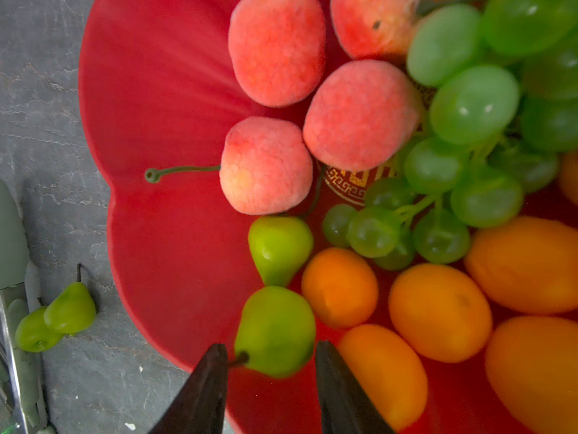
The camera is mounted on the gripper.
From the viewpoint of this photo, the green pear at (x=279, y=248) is 10.6 cm away.
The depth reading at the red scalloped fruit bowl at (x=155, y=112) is 11.2 cm.
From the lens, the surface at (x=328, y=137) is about 8.9 cm away.
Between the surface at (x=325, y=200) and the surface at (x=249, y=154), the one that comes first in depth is the surface at (x=249, y=154).
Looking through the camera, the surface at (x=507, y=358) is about 8.1 cm away.
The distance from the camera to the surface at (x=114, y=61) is 10.3 cm.
